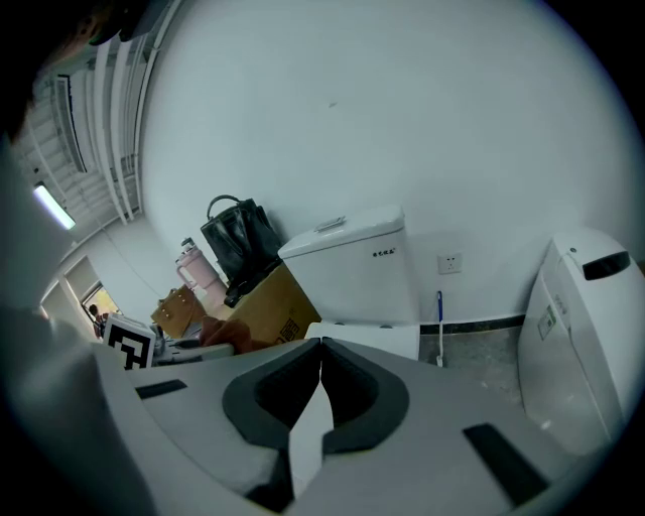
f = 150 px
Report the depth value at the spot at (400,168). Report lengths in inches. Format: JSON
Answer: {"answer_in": 14.4}
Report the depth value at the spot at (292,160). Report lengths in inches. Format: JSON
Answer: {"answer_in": 18.8}
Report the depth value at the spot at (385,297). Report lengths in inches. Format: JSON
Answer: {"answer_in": 14.7}
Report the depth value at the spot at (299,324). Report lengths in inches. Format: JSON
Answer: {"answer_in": 24.5}
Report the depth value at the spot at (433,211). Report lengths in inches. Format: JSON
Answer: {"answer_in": 15.3}
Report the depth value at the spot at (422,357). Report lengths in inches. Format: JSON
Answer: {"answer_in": 23.1}
